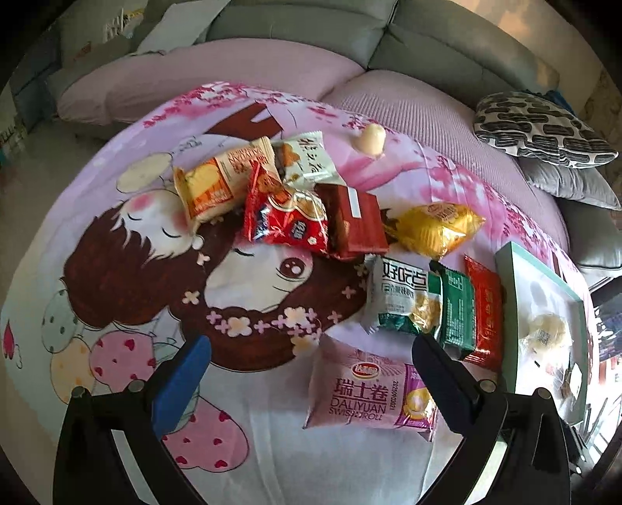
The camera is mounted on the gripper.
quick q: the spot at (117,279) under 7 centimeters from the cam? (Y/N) N
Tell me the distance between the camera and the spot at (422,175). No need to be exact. 28 centimeters
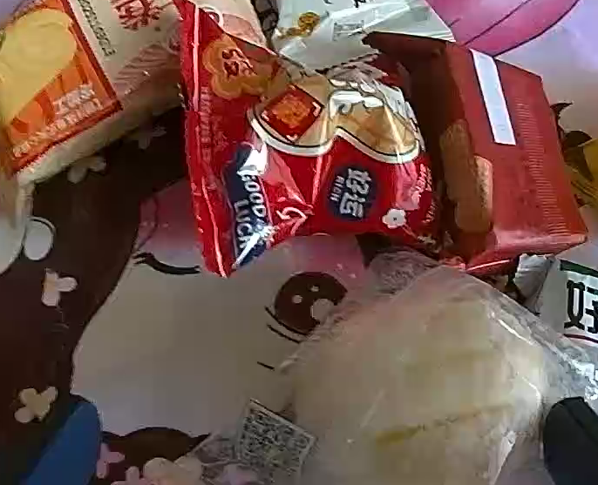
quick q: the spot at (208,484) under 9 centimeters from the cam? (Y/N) N
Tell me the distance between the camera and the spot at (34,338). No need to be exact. 14 centimeters
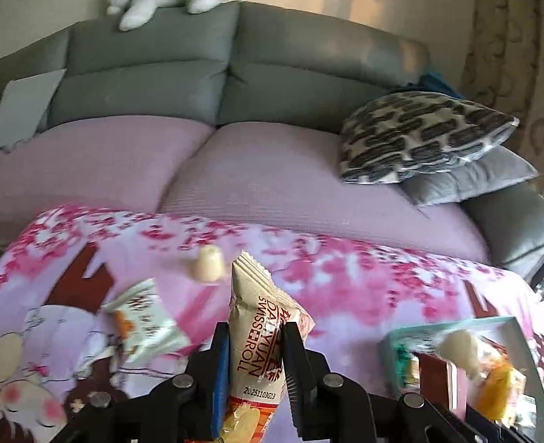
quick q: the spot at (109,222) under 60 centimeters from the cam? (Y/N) Y
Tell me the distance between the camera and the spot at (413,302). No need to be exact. 32 centimeters
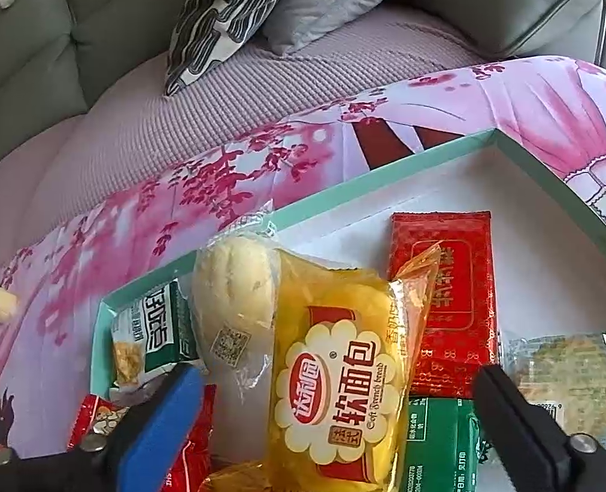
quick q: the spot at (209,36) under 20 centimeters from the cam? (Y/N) N
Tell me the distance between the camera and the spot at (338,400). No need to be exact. 10 centimeters
